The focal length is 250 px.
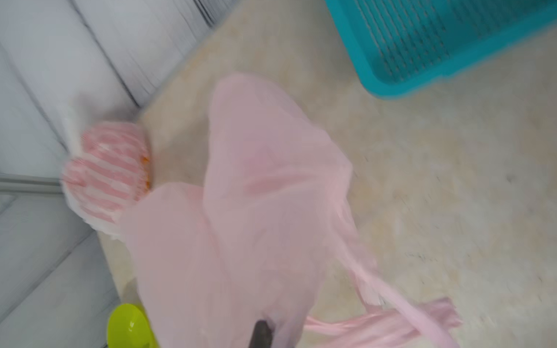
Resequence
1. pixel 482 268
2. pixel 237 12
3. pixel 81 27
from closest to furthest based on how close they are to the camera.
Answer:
pixel 482 268 → pixel 81 27 → pixel 237 12

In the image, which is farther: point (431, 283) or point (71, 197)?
point (71, 197)

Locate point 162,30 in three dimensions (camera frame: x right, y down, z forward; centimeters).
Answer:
(-20.3, -23.3, 42.2)

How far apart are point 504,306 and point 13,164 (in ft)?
2.53

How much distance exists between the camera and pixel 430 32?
33.2 cm

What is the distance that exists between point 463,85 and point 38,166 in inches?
28.21

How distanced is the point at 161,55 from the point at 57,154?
0.28 m

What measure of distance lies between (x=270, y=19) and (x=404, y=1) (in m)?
0.19

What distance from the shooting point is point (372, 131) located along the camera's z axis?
34.8 cm

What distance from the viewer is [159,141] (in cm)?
47.6

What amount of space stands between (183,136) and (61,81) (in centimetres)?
20.6

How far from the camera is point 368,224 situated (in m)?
0.34

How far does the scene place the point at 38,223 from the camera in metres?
0.48

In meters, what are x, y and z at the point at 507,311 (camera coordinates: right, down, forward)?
(0.255, 0.145, 0.288)

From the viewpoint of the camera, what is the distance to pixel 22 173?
0.44 metres

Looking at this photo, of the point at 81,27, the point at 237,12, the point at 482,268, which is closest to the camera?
the point at 482,268

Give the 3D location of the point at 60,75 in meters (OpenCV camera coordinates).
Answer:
(-0.354, -0.149, 0.380)

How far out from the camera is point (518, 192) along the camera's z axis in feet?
0.97

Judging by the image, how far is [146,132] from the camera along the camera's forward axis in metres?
0.49

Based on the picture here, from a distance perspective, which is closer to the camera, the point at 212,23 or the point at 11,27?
the point at 11,27

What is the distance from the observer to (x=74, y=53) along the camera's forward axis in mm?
373

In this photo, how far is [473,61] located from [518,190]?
15.9 cm

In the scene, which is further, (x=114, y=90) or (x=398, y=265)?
(x=114, y=90)
